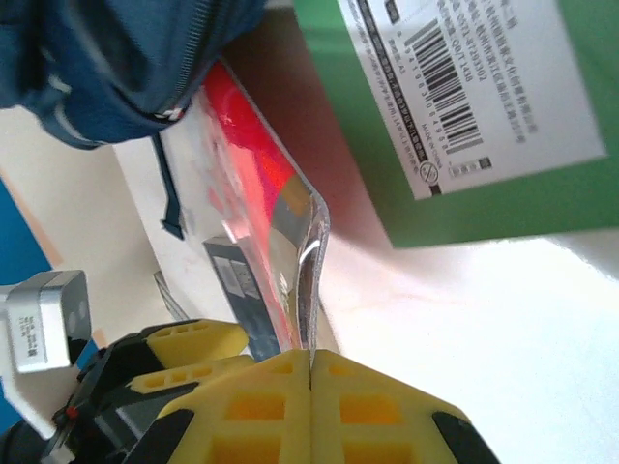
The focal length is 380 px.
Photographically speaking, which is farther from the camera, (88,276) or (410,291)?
(88,276)

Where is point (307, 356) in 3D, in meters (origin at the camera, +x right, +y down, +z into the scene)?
(0.000, 0.028, 0.085)

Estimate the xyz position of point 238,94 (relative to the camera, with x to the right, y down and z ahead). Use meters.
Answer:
(-0.025, -0.050, 0.136)

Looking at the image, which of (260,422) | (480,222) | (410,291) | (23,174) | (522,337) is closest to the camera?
(260,422)

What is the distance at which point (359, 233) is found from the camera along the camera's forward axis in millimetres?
144

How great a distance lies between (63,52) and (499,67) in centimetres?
16.6

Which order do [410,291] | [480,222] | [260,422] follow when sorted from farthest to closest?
[410,291] → [480,222] → [260,422]

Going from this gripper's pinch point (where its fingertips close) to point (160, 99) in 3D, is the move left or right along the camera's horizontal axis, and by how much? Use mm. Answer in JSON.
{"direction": "left", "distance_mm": 52}

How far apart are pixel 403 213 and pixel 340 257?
0.208ft

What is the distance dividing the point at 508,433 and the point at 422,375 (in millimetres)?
34

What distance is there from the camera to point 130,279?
620 millimetres

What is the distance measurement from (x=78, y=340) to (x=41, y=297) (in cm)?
3.8

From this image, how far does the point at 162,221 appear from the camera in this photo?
1.152 feet

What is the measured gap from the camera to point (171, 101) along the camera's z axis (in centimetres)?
13.3

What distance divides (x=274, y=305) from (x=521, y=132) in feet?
0.561

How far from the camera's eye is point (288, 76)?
0.139 meters

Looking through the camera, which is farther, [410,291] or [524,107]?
[410,291]

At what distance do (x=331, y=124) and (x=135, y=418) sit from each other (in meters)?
0.161

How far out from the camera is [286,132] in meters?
0.154

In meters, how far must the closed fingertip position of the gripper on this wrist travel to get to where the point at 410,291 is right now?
0.055

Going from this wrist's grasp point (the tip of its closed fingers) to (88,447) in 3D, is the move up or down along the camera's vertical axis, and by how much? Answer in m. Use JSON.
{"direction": "down", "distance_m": 0.076}

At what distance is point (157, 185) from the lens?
372 mm

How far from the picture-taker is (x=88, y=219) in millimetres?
549

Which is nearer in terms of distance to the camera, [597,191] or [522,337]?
[597,191]

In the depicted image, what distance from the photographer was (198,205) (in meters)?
0.290

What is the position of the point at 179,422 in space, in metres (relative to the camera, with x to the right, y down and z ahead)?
(-0.020, 0.030, 0.060)

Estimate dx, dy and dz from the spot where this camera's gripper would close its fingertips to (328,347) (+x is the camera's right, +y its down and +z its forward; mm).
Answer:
(9, 26, 102)
